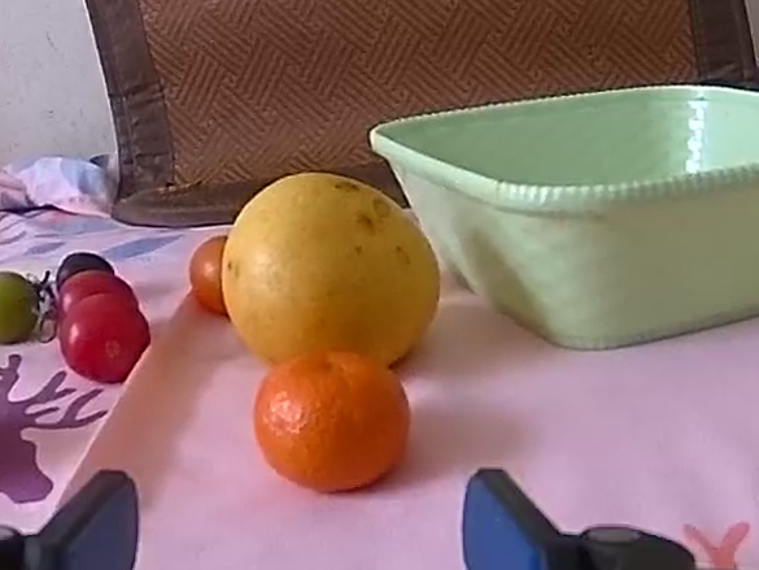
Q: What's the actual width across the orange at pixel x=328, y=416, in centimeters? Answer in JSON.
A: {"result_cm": 3.8}
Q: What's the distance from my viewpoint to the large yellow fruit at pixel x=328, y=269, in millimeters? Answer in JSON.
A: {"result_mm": 268}
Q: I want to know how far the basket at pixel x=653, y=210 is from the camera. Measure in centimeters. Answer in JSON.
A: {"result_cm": 25.6}
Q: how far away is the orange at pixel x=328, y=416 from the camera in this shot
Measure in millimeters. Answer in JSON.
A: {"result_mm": 226}
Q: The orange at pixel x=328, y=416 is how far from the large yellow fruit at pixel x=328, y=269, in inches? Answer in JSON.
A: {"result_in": 2.1}
